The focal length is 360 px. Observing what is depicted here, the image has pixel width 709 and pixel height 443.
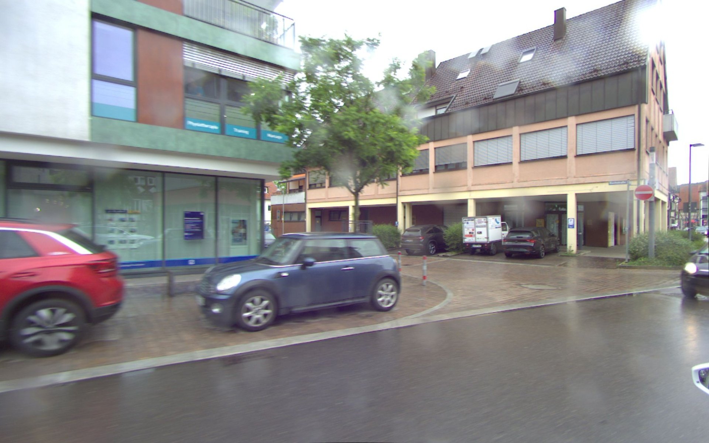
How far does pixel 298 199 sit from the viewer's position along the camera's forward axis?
118ft

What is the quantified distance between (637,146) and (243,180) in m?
17.3

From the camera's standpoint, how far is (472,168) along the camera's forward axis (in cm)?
2211

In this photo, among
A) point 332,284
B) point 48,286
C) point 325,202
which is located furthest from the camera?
point 325,202

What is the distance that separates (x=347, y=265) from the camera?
6.38m

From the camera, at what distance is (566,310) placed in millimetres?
18422

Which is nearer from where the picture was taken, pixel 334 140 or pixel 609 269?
pixel 334 140

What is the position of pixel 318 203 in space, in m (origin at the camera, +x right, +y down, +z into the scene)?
(-3.56, -1.80, 33.84)

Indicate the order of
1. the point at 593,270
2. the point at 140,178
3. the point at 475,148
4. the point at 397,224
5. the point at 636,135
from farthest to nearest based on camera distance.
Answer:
the point at 397,224, the point at 475,148, the point at 636,135, the point at 593,270, the point at 140,178

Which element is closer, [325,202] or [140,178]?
[140,178]

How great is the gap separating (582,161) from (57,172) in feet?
68.9

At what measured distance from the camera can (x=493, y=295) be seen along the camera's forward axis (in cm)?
809

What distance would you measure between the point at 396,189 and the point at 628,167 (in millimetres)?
13528

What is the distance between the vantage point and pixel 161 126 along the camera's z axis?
9422 millimetres

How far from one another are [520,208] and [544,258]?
8.31 m

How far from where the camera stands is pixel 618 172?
55.9ft

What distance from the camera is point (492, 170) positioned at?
2126 cm

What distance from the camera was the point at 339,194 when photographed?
105 feet

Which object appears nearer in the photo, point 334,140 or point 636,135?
point 334,140

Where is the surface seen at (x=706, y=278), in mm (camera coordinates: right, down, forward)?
(7800, 1160, 8129)

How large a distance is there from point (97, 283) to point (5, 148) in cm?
588

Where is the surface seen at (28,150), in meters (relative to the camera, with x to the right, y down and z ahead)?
(-7.28, -1.58, 8.05)

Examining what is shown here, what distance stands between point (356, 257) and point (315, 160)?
4299 millimetres
